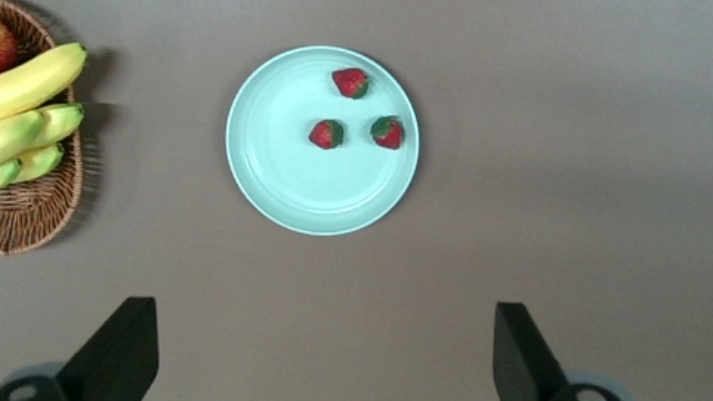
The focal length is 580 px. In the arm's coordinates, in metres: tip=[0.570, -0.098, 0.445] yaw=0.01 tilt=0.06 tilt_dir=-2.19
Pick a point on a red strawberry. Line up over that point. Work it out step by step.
Red strawberry: pixel (349, 79)
Where the gripper would land: (368, 120)
Offset right in the picture ≈ -0.017 m
Offset up in the picture ≈ 0.046 m
Picture right, in the arm's axes = (cos(yaw), sin(yaw)) = (cos(0.01), sin(0.01)) = (1.000, 0.010)
Picture up, in the arm's axes = (-sin(yaw), cos(yaw)) = (-0.010, 1.000)
Move = offset right × picture right + offset up × picture up = -0.017 × (1.000, 0.010) + 0.046 × (-0.010, 1.000) = (-0.017, 0.046) m
New position = tip + move = (0.570, -0.098) + (-0.017, 0.046) = (0.553, -0.052) m
Distance to move = √((-0.017)² + 0.046²) = 0.049 m
Lined up already (within 0.02 m)? 0.049 ≥ 0.02, so no
